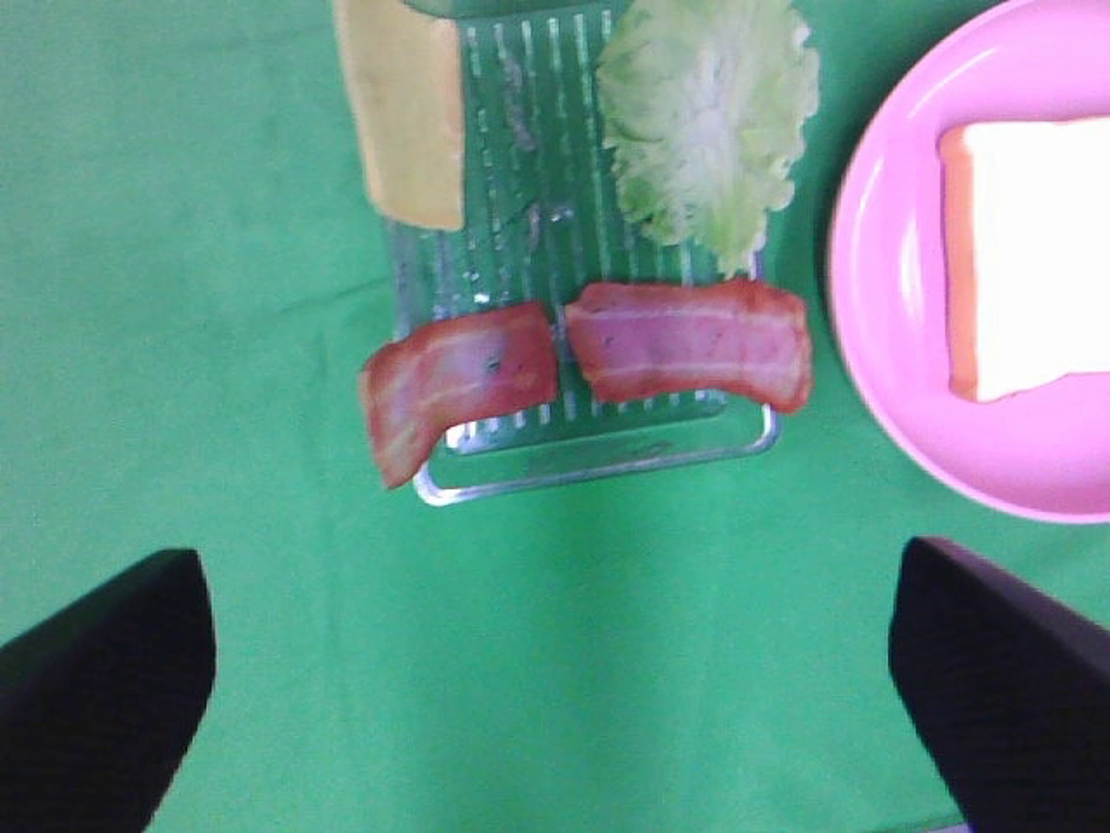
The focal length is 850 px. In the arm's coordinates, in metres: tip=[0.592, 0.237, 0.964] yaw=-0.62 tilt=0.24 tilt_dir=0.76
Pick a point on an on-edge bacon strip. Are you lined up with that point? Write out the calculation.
On-edge bacon strip: at (479, 365)
Where the gripper would land: (514, 381)
Gap right in the picture ≈ -0.014 m
Gap up in the picture ≈ 0.006 m
Picture right, in the arm's axes = (cos(yaw), sin(yaw)) = (cos(-0.62), sin(-0.62)) = (0.814, -0.581)
Picture up, in the arm's axes = (-sin(yaw), cos(yaw)) = (0.581, 0.814)
Move = gap right × picture right + gap up × picture up = -0.014 × (0.814, -0.581) + 0.006 × (0.581, 0.814) = (-0.008, 0.013) m
Goal = tip + move = (0.592, 0.237) + (-0.008, 0.013) = (0.584, 0.250) m
Length of the move = √((-0.008)² + 0.013²) = 0.015 m
Lined up (within 0.02 m)? 0.015 < 0.02, so yes
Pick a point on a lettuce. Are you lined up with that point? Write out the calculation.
Lettuce: at (706, 82)
Where the gripper would land: (514, 381)
Gap right in the picture ≈ 0.070 m
Gap up in the picture ≈ 0.117 m
Picture right, in the arm's axes = (cos(yaw), sin(yaw)) = (cos(-0.62), sin(-0.62)) = (0.814, -0.581)
Picture up, in the arm's axes = (-sin(yaw), cos(yaw)) = (0.581, 0.814)
Move = gap right × picture right + gap up × picture up = 0.070 × (0.814, -0.581) + 0.117 × (0.581, 0.814) = (0.125, 0.055) m
Goal = tip + move = (0.592, 0.237) + (0.125, 0.055) = (0.717, 0.292) m
Length of the move = √(0.125² + 0.055²) = 0.137 m
Lined up (within 0.02 m)? 0.137 ≥ 0.02, so no
